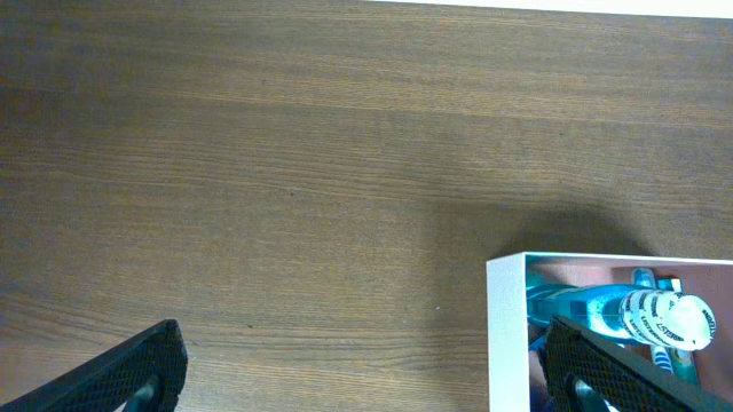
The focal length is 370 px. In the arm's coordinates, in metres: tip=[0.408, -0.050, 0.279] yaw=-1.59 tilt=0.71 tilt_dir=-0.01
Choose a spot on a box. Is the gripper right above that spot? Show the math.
Box: pixel (505, 269)
Going straight down, the gripper lands at: (368, 312)
Gap right in the image ≈ 0.120 m
Gap up in the image ≈ 0.038 m
Image right, in the arm's axes = (cos(yaw), sin(yaw)) = (cos(-1.59), sin(-1.59)) = (-0.019, -1.000)
Image up, in the arm's axes = (-sin(yaw), cos(yaw)) = (1.000, -0.019)
Move = gap right × image right + gap up × image up = 0.120 × (-0.019, -1.000) + 0.038 × (1.000, -0.019) = (0.036, -0.121) m
Target = tip + move = (0.408, -0.050) + (0.036, -0.121) = (0.444, -0.171) m
Length of the move = √(0.036² + (-0.121)²) = 0.126 m
Lined up (within 0.02 m)? 0.126 ≥ 0.02, so no
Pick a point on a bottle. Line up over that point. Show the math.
Bottle: pixel (637, 314)
Going straight down, the gripper lands at: (368, 312)
Gap right in the image ≈ 0.164 m
Gap up in the image ≈ 0.003 m
Image right, in the arm's axes = (cos(yaw), sin(yaw)) = (cos(-1.59), sin(-1.59)) = (-0.019, -1.000)
Image up, in the arm's axes = (-sin(yaw), cos(yaw)) = (1.000, -0.019)
Move = gap right × image right + gap up × image up = 0.164 × (-0.019, -1.000) + 0.003 × (1.000, -0.019) = (0.000, -0.164) m
Target = tip + move = (0.408, -0.050) + (0.000, -0.164) = (0.408, -0.214) m
Length of the move = √(0.000² + (-0.164)²) = 0.164 m
Lined up to begin with (within 0.02 m)? 0.164 ≥ 0.02, so no
